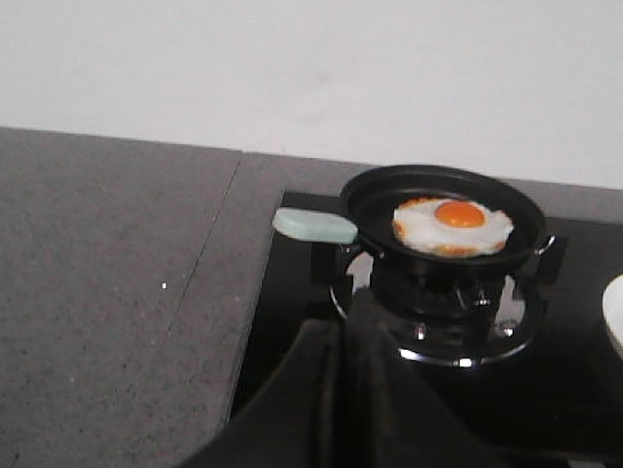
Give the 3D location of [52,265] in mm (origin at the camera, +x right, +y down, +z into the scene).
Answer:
(-218, 26, 551)

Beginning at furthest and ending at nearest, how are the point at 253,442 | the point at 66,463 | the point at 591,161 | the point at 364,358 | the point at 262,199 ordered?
the point at 591,161, the point at 262,199, the point at 66,463, the point at 364,358, the point at 253,442

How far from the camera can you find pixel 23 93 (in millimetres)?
761

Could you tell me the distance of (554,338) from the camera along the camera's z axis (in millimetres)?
499

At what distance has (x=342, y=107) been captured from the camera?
739mm

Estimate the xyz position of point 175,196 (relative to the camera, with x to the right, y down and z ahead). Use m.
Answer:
(-0.141, -0.040, 0.667)

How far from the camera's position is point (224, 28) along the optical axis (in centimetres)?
70.3

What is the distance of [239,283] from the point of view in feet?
1.784

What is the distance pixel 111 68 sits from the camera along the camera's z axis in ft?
2.417

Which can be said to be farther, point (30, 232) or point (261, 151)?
point (261, 151)

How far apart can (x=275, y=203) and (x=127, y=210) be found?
0.146 meters

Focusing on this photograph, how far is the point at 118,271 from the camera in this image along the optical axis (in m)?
0.548

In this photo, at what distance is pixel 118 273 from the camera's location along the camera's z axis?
548 mm

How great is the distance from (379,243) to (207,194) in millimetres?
278

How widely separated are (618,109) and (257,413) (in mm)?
745

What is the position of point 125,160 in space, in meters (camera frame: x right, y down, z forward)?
(-0.211, -0.084, 0.733)

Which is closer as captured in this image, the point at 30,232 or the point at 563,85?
the point at 30,232

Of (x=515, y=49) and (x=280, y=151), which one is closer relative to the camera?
(x=515, y=49)

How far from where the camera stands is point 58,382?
439 mm

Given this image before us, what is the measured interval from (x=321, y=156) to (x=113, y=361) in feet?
1.300

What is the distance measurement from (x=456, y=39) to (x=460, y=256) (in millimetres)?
321

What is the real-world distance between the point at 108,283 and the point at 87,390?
0.392ft

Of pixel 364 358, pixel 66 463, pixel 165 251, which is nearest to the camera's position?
pixel 364 358
